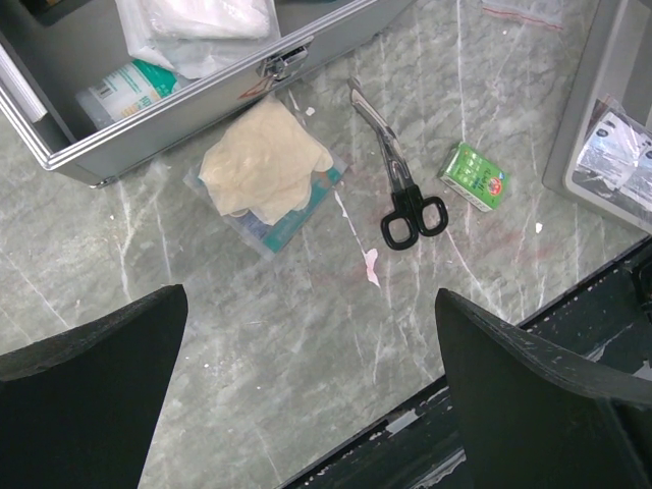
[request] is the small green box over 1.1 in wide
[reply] yes
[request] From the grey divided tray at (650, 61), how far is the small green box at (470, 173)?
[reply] approximately 9.5 in
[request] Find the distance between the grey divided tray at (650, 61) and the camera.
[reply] approximately 16.8 in
